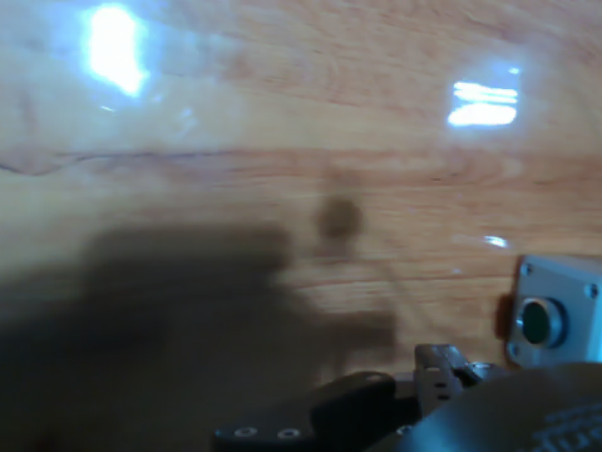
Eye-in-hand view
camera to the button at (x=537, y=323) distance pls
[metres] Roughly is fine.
It's about 0.33 metres away.
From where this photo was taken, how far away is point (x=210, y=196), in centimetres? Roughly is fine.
I'd estimate 30 centimetres.
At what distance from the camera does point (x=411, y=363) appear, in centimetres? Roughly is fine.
Maybe 35 centimetres.
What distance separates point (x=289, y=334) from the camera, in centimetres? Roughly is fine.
It's 32 centimetres away.
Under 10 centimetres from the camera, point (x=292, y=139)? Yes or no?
no
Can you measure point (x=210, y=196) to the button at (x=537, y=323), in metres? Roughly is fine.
Approximately 0.20 metres.
